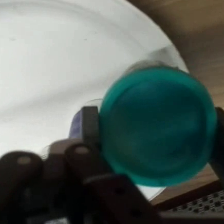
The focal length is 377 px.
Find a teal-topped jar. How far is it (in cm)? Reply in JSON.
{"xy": [160, 120], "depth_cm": 16.0}
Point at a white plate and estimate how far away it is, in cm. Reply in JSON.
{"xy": [0, 61], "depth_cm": 26.6}
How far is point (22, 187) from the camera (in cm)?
10.5
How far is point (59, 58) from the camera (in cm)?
25.9
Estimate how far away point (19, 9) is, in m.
0.241
